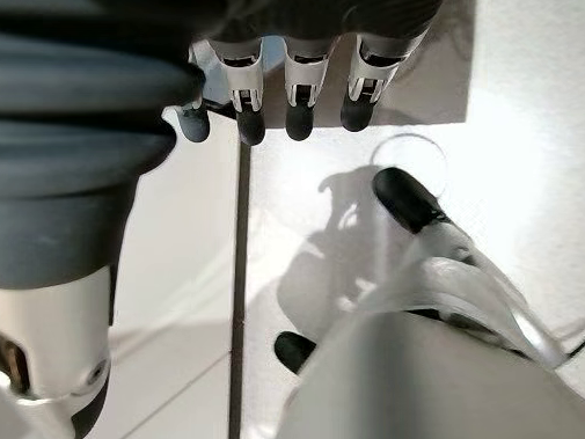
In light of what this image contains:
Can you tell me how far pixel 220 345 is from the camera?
0.674 m

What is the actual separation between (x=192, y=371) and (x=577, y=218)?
2.050 ft

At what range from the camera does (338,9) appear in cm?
7.9

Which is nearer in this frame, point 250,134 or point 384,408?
point 384,408

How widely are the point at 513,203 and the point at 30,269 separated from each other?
651 millimetres

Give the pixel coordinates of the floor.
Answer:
(543, 114)

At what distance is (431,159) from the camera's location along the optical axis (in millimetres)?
613

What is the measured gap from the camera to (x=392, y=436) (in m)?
0.094

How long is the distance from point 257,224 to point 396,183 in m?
0.259

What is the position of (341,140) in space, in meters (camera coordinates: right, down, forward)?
(0.080, -0.133, 0.642)

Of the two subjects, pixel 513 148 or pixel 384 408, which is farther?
pixel 513 148

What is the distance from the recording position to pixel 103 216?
62 mm

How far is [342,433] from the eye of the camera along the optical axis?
96 millimetres

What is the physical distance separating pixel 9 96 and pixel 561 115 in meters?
0.673

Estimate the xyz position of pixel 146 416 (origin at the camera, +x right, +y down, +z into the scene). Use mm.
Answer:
(-213, 289, 504)

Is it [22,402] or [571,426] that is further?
[571,426]

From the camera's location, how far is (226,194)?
0.643 metres

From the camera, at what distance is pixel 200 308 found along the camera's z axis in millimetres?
602
